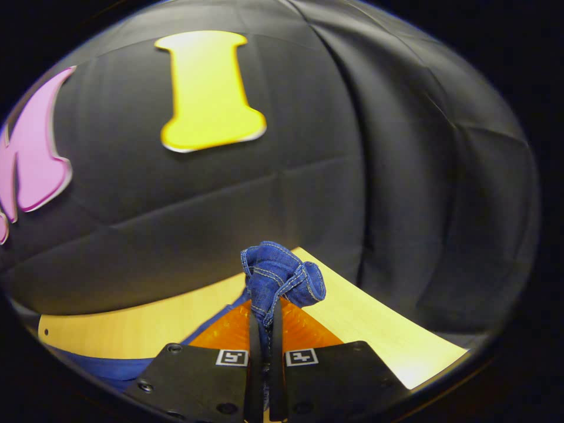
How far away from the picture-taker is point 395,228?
0.491 metres

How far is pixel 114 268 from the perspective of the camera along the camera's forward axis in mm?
253

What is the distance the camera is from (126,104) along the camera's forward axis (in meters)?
0.167

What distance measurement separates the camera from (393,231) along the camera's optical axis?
49.8 cm

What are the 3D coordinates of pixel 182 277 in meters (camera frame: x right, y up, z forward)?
(-0.213, -0.162, 0.343)

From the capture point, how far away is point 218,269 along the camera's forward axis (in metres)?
0.380

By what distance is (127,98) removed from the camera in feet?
0.532

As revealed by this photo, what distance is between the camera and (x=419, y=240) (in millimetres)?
440

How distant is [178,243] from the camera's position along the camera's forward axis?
1.027ft

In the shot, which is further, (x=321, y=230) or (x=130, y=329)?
(x=321, y=230)

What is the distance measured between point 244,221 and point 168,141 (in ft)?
0.727

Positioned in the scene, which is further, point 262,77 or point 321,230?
point 321,230

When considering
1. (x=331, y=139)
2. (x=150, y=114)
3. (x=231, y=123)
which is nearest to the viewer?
(x=150, y=114)

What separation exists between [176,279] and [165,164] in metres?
0.276

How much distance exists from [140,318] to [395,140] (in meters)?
0.801

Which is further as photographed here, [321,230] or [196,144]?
[321,230]

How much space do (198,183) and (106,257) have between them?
0.261m

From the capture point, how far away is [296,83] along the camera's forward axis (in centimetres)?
29.7

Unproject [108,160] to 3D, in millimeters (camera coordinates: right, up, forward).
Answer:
(-265, 95, 188)

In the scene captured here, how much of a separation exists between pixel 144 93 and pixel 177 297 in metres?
0.470

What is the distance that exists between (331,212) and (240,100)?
36.6cm

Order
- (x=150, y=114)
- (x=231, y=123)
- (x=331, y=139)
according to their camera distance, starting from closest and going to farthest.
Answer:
(x=150, y=114) < (x=231, y=123) < (x=331, y=139)

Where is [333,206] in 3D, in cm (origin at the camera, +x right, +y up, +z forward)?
(13.7, 1.5, 48.1)
